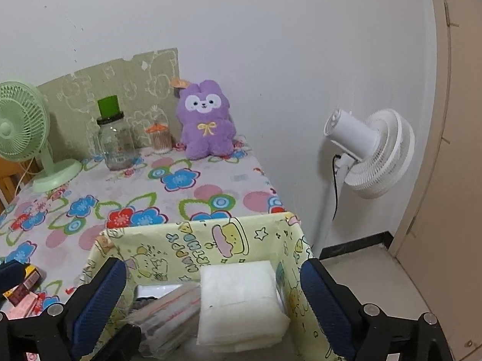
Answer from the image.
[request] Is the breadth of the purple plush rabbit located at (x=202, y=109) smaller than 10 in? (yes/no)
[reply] Yes
